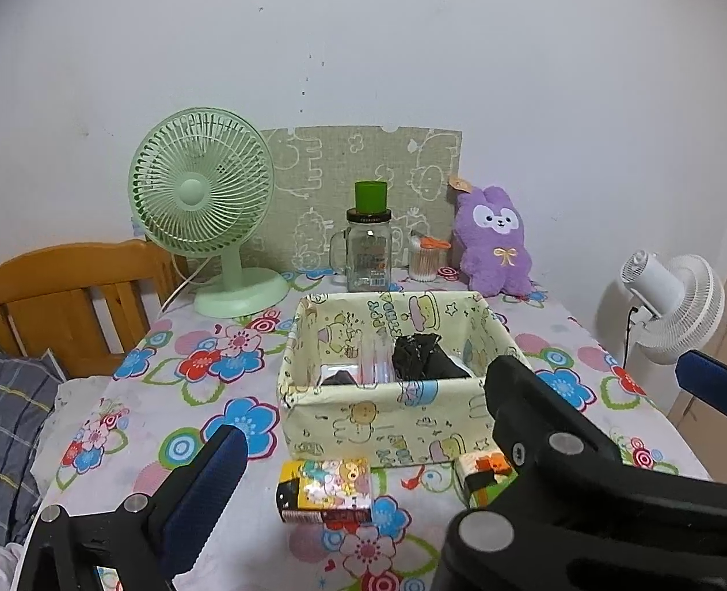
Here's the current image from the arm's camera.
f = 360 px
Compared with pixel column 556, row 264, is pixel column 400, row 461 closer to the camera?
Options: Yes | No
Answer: Yes
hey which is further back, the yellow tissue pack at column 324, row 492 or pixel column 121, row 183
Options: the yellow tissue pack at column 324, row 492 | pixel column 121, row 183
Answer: pixel column 121, row 183
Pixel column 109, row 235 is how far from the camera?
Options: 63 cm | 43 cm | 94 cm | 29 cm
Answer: 63 cm
